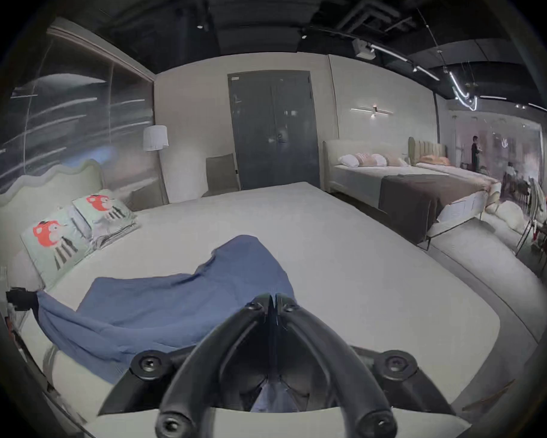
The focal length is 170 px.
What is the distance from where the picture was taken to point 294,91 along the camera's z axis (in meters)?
2.415

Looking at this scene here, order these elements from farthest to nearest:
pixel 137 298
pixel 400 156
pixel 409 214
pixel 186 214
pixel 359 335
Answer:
pixel 400 156
pixel 409 214
pixel 186 214
pixel 137 298
pixel 359 335

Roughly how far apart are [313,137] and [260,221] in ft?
8.569

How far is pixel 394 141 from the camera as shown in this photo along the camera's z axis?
2.881 metres

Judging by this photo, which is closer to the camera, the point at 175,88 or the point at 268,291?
the point at 268,291

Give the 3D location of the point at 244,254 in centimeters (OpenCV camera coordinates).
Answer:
(-8.1, 9.8, 46.5)

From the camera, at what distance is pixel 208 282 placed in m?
0.371

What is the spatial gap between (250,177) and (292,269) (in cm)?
263.0

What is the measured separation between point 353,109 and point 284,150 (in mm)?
1628

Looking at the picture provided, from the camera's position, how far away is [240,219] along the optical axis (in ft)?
2.477

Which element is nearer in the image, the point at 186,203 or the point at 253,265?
the point at 253,265

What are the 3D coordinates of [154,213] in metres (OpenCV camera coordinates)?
(-0.889, -0.043, 1.082)

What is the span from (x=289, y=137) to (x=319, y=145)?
0.568 meters

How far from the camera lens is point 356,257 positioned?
1.338ft

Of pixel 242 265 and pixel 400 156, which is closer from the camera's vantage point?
pixel 242 265

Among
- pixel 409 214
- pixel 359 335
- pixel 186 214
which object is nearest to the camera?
pixel 359 335

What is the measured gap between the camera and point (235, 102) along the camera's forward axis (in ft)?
7.784

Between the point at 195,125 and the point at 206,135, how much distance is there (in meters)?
0.273

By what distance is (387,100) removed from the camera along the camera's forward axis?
8.338ft

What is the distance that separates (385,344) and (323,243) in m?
0.341

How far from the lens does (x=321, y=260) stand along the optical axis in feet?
1.368

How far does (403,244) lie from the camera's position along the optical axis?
418mm

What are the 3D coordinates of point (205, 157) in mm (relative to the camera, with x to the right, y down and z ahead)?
(-1135, -1037, 2611)
